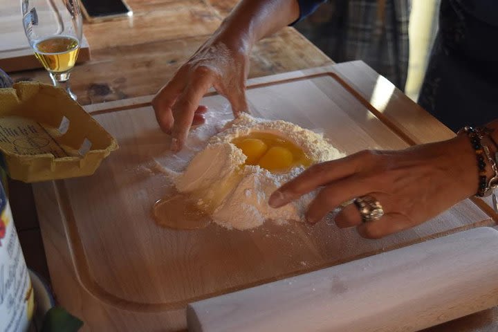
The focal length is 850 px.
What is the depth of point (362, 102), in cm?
135.7
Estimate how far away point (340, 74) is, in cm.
142.0
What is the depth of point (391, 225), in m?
1.045
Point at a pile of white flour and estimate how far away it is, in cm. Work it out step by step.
Pixel: (238, 179)
Edge pixels: (169, 173), (342, 155)
Apparent size = √((342 - 169)² + (173 - 155)²) = 174 px
Actual size ≈ 23.0 cm
Depth = focal length · actual size / apparent size = 850 · 23.0 / 174 = 112.4 cm
